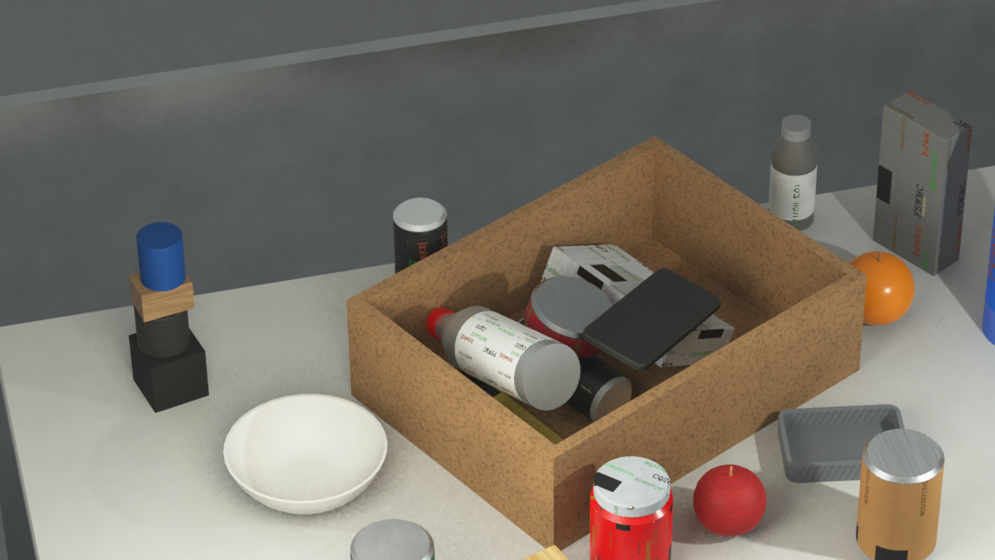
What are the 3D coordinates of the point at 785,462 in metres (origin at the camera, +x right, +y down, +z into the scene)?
(0.273, 0.172, 3.106)

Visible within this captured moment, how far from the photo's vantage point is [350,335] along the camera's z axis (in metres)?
3.157

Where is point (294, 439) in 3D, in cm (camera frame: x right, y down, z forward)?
(-19.4, 15.3, 313.8)

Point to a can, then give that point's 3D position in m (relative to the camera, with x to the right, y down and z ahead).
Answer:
(566, 311), at (0.067, 0.030, 3.150)

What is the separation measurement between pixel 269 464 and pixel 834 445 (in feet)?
1.772

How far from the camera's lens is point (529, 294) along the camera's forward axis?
3300mm

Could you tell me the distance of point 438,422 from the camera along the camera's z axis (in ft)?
10.148

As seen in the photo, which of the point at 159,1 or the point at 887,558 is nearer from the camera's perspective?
the point at 887,558

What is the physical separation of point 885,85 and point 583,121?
1.130ft

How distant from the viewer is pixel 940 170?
10.698ft

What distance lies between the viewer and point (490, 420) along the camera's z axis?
3.014 metres

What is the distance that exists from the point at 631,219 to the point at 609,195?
57mm

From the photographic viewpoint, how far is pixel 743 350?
307.5 cm

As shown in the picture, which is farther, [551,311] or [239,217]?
[239,217]

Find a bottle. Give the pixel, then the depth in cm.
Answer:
(794, 173), 335.5 cm

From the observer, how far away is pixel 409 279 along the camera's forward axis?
3160 mm

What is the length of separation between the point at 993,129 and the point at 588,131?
1.573ft

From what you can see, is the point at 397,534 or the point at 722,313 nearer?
the point at 397,534

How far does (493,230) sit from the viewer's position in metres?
3.214
